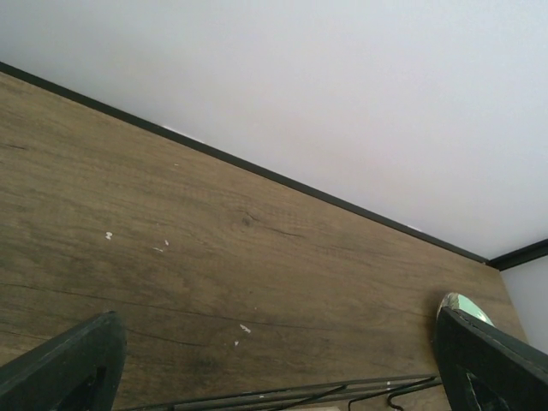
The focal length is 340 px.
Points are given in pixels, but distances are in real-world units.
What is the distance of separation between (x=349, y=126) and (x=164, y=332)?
368 mm

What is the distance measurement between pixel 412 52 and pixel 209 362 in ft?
1.395

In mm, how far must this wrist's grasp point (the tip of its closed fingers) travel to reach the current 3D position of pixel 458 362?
46

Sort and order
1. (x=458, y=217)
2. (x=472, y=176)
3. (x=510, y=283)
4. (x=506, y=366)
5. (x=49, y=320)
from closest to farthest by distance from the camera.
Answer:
1. (x=506, y=366)
2. (x=49, y=320)
3. (x=472, y=176)
4. (x=458, y=217)
5. (x=510, y=283)

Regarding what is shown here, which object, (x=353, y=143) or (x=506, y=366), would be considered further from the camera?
(x=353, y=143)

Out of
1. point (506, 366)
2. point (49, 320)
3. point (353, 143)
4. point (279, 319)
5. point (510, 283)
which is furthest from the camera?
point (510, 283)

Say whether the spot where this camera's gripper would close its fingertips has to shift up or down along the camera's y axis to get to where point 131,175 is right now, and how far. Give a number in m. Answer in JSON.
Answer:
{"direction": "up", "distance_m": 0.074}

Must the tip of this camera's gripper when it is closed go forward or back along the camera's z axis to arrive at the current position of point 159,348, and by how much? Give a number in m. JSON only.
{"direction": "forward", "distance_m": 0.232}

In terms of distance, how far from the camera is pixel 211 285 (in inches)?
15.35

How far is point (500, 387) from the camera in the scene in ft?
0.223

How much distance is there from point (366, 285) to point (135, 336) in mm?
358

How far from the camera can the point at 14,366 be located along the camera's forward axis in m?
0.063

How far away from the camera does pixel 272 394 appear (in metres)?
0.368

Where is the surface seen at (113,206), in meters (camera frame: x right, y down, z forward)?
(-0.182, -0.002, 0.371)

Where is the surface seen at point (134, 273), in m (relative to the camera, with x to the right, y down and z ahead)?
(-0.150, 0.068, 0.348)

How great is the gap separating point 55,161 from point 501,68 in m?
0.547

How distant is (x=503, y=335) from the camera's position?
0.073 metres

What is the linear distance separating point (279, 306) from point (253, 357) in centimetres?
7.3

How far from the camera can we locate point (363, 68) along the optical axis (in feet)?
1.382

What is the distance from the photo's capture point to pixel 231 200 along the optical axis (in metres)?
0.471

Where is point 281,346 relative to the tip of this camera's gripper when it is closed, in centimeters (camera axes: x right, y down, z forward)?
(0.4, 13.1, 30.7)

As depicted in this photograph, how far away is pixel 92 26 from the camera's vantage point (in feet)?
1.205

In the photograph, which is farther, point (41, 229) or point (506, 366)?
point (41, 229)

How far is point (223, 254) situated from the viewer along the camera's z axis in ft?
1.379

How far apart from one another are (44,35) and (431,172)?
59.4 centimetres

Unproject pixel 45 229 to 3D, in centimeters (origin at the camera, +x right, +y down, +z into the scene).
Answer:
(-22.5, 2.1, 32.2)

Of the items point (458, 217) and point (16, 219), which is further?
point (458, 217)
